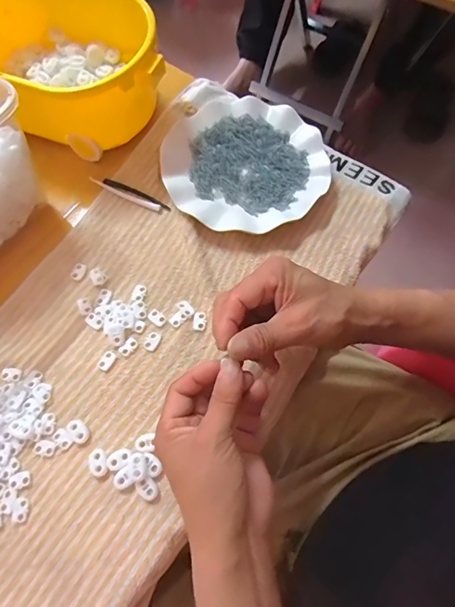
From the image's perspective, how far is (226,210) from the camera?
0.451 meters

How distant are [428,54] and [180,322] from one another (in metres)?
1.436

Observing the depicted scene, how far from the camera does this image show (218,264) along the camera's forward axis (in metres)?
0.436

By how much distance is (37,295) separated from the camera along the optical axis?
1.373 ft

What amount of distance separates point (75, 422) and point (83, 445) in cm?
2.1

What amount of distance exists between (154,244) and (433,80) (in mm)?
1439

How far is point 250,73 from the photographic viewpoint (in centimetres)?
112.0

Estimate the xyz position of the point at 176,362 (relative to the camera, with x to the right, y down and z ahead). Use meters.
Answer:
(-0.049, 0.057, 0.392)

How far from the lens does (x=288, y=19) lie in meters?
1.042

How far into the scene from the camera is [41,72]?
50.6 centimetres

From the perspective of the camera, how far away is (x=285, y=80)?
4.216ft

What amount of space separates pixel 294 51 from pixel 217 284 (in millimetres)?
1153

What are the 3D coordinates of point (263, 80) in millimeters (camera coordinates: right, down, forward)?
(100, -615, 1127)

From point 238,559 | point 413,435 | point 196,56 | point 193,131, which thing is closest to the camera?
point 238,559

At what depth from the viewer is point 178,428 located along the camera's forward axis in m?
0.306

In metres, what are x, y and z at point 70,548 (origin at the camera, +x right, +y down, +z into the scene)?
(-0.128, 0.199, 0.332)

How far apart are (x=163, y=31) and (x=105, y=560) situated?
5.202 ft

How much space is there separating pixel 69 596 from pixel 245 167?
1.437 ft

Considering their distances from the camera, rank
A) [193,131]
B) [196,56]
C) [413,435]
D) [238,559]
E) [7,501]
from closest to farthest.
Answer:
[238,559] < [7,501] < [413,435] < [193,131] < [196,56]

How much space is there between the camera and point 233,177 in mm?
466

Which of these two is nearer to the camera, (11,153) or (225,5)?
(11,153)

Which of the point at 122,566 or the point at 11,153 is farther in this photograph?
the point at 11,153

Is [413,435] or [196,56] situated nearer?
[413,435]
